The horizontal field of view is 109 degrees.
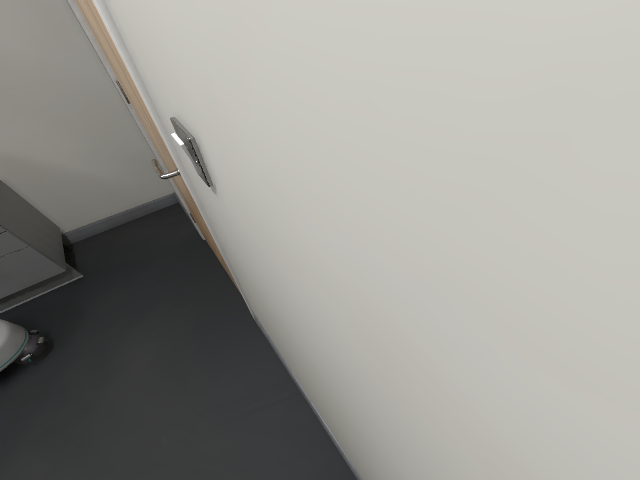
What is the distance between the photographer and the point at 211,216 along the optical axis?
65.9 centimetres

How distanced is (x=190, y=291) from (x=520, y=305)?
1791mm

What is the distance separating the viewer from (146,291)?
1.549 m

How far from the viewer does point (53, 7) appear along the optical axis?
113.5 centimetres

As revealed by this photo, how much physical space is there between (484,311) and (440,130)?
0.218 ft

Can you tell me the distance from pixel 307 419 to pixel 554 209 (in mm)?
1413

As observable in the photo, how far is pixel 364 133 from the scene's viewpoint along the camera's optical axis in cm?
8.9

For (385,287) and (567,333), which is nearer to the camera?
(567,333)

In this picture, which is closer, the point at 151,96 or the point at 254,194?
the point at 254,194

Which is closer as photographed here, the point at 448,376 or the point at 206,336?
the point at 448,376

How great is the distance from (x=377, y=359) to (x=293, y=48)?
8.32 inches

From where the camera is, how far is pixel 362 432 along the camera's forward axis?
0.414 meters

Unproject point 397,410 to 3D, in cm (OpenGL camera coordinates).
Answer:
(7.2, -15.8, -21.2)

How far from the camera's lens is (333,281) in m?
0.184

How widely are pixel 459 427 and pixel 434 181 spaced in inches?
6.10

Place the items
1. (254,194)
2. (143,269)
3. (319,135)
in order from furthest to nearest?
(143,269)
(254,194)
(319,135)

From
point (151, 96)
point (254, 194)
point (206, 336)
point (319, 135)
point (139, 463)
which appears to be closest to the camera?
point (319, 135)

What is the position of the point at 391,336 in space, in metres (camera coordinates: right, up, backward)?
(0.047, -0.064, -0.152)

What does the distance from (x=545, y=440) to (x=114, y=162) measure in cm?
231.4

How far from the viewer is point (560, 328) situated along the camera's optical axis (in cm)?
6.7

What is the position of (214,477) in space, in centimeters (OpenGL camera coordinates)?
(-46.1, -103.7, -100.1)

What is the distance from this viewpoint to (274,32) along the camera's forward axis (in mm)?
101

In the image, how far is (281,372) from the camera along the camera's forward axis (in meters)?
1.266
